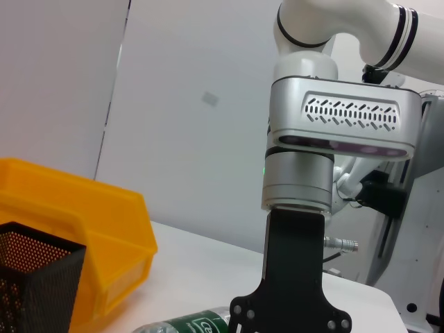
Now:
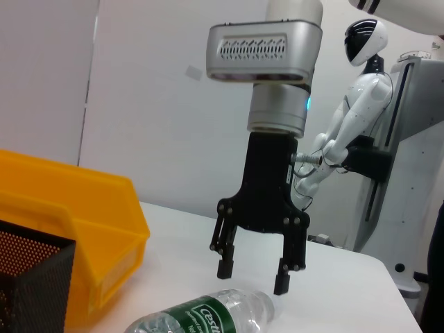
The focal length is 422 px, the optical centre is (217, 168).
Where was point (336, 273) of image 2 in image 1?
[341, 303]
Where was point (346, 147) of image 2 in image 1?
[360, 181]
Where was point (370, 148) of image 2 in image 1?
[384, 184]
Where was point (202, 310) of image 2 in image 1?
[202, 323]
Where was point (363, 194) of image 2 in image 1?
[376, 230]
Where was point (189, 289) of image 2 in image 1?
[192, 307]
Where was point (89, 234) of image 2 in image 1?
[99, 246]
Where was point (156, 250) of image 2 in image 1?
[163, 267]
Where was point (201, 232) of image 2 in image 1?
[208, 253]
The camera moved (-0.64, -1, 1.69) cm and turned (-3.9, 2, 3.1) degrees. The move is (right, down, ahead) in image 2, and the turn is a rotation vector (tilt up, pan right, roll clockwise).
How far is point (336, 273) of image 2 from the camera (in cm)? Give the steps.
In image 1: (341, 303)
Lens distortion: small
With the camera's turn undone = (341, 303) rotated by (3.9, -2, -3.1) degrees = (329, 265)
Parallax in y = 265 - 273 = -8 px, too small to triangulate
Depth: about 64.9 cm
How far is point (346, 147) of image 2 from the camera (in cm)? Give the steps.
In image 1: (360, 181)
Lens distortion: small
With the camera's turn undone = (360, 181) rotated by (3.9, -2, -3.1) degrees = (344, 145)
Parallax in x = 344 - 346 = -2 px, too small to triangulate
Depth: about 188.1 cm
